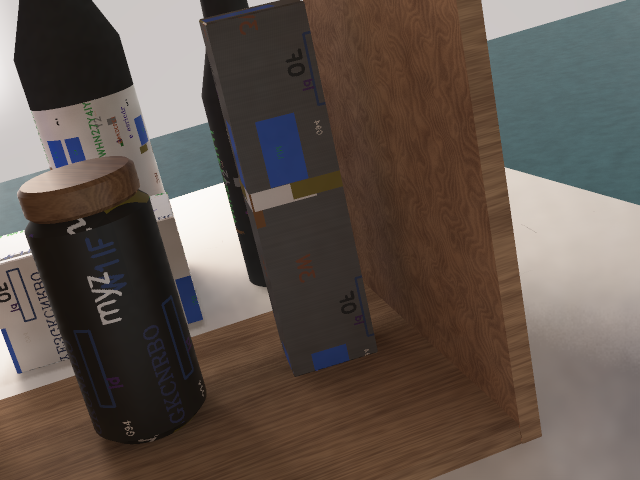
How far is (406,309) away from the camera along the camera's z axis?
18.63 inches

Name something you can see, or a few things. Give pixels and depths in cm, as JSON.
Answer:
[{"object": "box", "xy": [291, 181], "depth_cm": 41.3}]

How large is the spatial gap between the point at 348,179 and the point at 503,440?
198mm

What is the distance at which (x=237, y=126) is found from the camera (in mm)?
399

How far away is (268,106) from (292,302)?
10.2cm

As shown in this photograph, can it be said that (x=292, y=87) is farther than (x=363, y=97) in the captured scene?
No

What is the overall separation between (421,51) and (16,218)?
12.413 feet

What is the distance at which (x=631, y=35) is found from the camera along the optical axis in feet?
15.747

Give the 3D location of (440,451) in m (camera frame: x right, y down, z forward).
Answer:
(0.052, 0.091, 0.360)

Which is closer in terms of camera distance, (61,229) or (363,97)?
(61,229)

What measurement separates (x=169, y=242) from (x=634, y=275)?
0.289 metres

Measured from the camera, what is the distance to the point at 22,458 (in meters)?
0.428

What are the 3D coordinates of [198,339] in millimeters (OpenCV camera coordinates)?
(-75, 61, 516)

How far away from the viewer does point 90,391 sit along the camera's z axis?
0.406 meters

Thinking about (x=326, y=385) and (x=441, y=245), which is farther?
(x=326, y=385)

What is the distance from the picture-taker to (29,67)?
574mm

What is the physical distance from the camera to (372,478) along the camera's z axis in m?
0.352

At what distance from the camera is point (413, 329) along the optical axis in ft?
1.539
